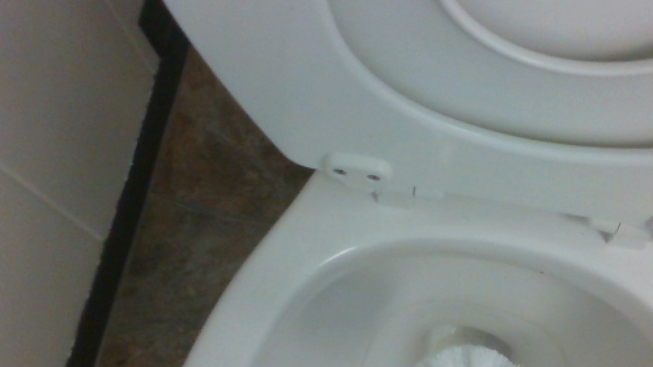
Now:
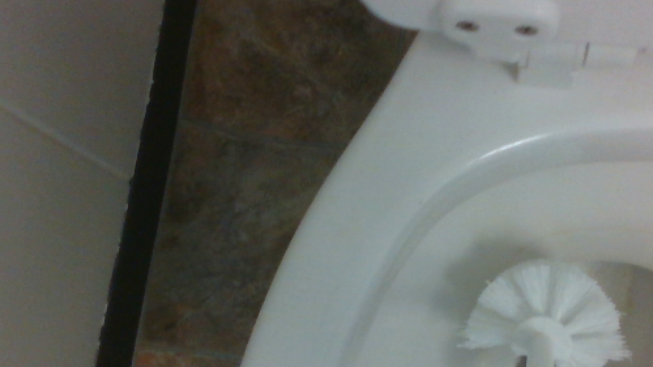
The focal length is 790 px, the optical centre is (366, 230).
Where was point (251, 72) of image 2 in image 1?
[211, 159]
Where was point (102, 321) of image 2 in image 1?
[68, 353]
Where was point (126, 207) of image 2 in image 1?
[97, 260]
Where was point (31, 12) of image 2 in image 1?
[47, 110]
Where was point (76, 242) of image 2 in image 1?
[56, 286]
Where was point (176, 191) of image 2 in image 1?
[139, 250]
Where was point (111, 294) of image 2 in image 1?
[78, 331]
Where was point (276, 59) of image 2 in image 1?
[232, 150]
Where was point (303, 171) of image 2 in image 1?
[246, 242]
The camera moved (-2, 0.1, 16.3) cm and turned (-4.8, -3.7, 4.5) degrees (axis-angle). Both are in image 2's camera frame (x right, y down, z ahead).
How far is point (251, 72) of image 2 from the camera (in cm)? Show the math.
Same point in image 1: (211, 159)
Lens distortion: small
Without the rotation = (211, 159) rotated by (4.8, 3.7, -4.5) degrees = (254, 103)
Parallax in y = 103 − 72 = 31 px
Pixels from centre = 103 − 230 = -127 px
Depth = (focal length × move down − pixels from centre × move ahead) ÷ parallax = (790 × 0.1 − (-127) × 16.3) ÷ 31 = (79 − (-2070.1)) ÷ 31 = 2149.1 ÷ 31 = 69.3 cm
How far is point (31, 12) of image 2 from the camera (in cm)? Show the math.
Same point in image 1: (47, 110)
Lens distortion: small
Without the rotation = (47, 110) rotated by (4.8, 3.7, -4.5) degrees = (90, 68)
Parallax in x = 90 − 31 = 59 px
Pixels from centre = 90 − 366 = -276 px
Depth = (focal length × move right − pixels from centre × move ahead) ÷ parallax = (790 × (-2) − (-276) × 16.3) ÷ 59 = (-1580 − (-4498.8)) ÷ 59 = 2918.8 ÷ 59 = 49.5 cm
